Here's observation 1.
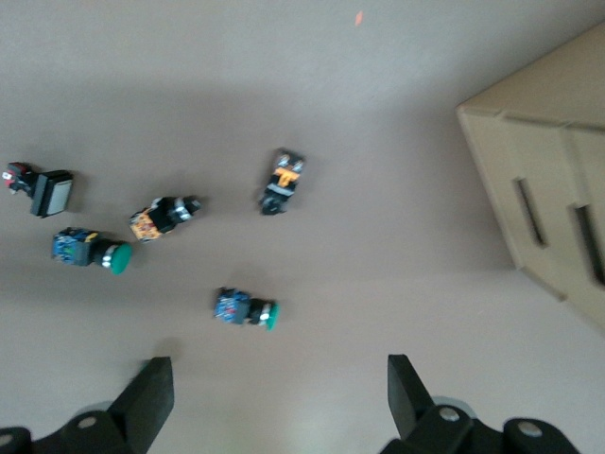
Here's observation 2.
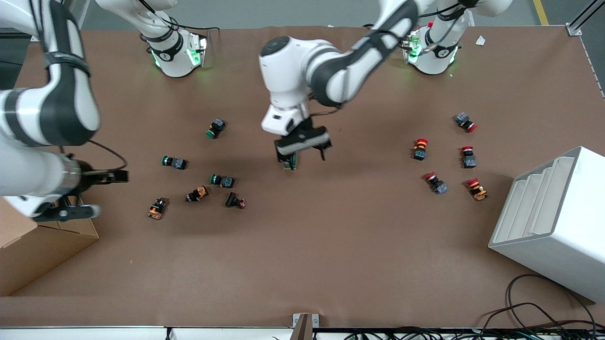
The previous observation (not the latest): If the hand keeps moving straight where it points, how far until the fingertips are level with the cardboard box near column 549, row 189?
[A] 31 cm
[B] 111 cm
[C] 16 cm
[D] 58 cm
C
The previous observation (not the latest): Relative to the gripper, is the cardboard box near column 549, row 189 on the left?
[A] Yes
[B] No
B
